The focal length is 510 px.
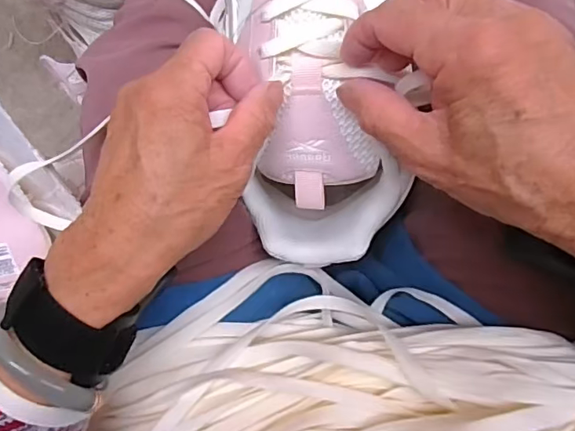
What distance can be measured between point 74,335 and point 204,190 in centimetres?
8.0

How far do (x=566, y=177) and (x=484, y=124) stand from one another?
0.032 m

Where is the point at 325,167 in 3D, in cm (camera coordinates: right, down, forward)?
(1.8, -2.8, 28.5)

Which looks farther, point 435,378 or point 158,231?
point 435,378

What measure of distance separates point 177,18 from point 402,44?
0.169m

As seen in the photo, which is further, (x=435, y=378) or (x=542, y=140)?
(x=435, y=378)

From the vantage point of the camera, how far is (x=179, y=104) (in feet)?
0.682

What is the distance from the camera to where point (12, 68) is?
599mm

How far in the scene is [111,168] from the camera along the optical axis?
0.213 metres

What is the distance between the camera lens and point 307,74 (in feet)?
0.864

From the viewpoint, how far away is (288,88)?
26.7cm

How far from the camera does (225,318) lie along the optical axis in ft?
1.004

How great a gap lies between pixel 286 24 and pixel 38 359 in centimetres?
19.4

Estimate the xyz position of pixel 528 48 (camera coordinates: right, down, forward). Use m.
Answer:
(0.083, -0.061, 0.194)

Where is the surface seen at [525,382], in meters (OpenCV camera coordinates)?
(0.097, 0.068, 0.250)

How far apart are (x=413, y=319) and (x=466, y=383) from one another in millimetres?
77

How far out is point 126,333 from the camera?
0.228 m

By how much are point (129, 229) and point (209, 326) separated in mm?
116

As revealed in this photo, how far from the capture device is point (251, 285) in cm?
31.9

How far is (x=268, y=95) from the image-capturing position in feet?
0.799
